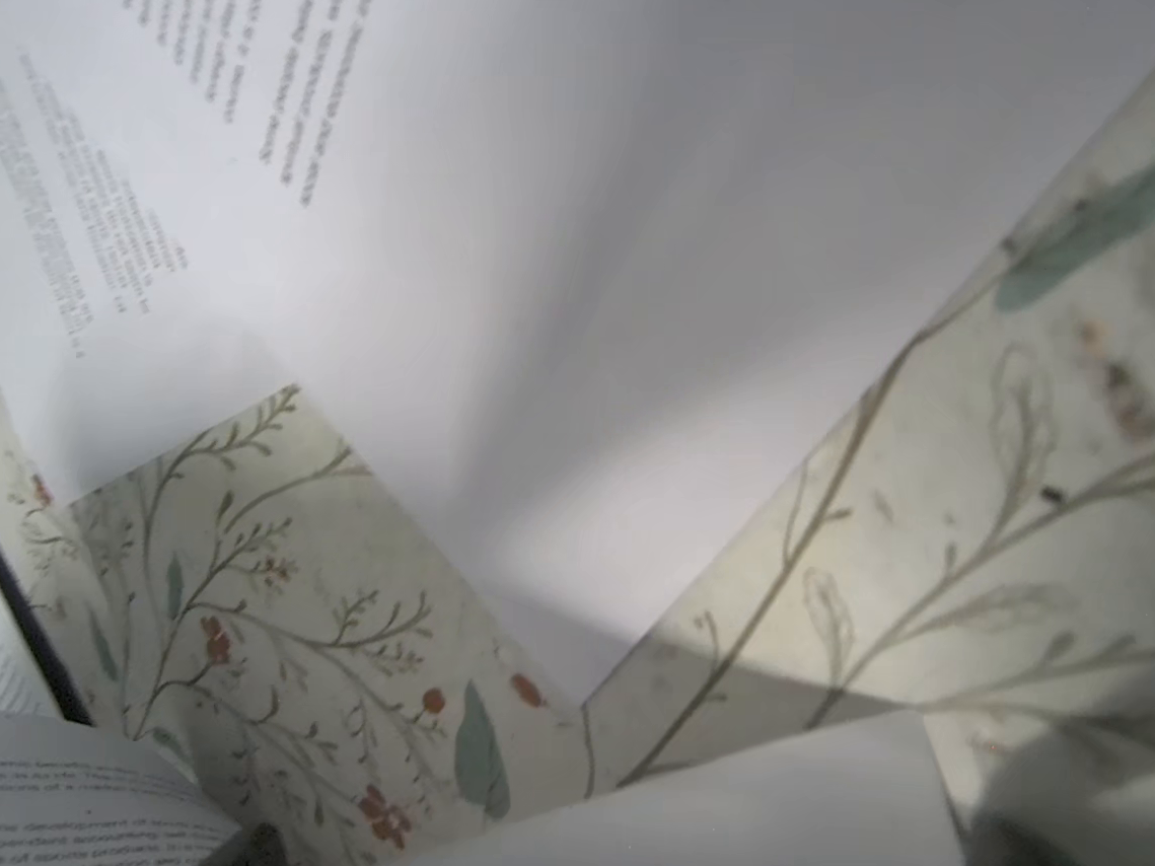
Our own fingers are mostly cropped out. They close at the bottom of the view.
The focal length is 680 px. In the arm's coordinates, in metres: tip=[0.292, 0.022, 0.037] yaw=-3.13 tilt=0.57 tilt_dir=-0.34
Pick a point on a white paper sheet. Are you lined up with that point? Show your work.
White paper sheet: at (667, 132)
Going straight down, the gripper lands at: (711, 741)
Error right in the image ≈ -0.008 m
Error up in the image ≈ 0.091 m
Image right, in the arm's axes = (cos(yaw), sin(yaw)) = (cos(-3.13), sin(-3.13)) = (-1.000, -0.012)
Image up, in the arm's axes = (-sin(yaw), cos(yaw)) = (0.012, -1.000)
Move = error right × image right + error up × image up = -0.008 × (-1.000, -0.012) + 0.091 × (0.012, -1.000) = (0.009, -0.091) m
New position = tip + move = (0.292, 0.022) + (0.009, -0.091) = (0.301, -0.069) m
Distance to move = √(0.009² + (-0.091)²) = 0.091 m
Lined up (within 0.02 m)? 0.091 ≥ 0.02, so no
